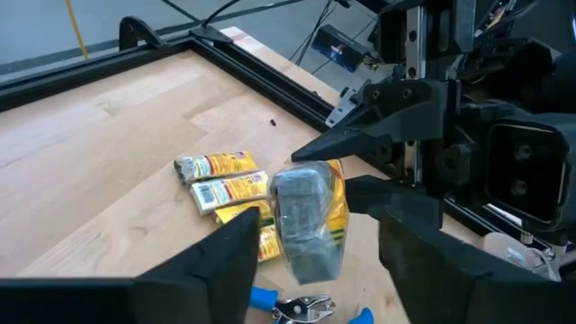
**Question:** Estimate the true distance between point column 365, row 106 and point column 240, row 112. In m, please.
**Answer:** Approximately 0.311 m.

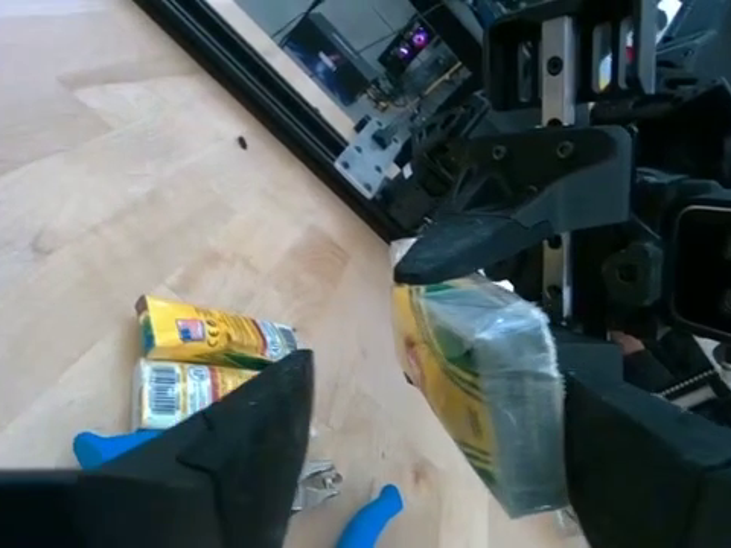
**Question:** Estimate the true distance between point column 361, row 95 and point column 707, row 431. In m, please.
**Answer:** Approximately 3.161 m.

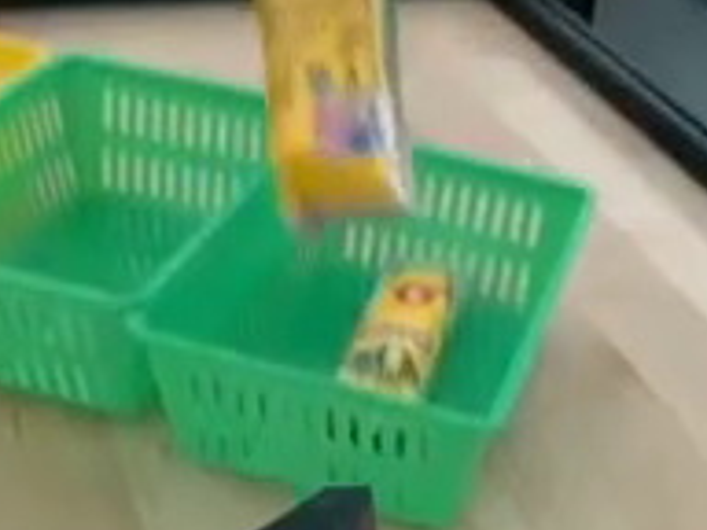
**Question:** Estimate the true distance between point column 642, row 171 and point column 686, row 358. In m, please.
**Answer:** Approximately 0.157 m.

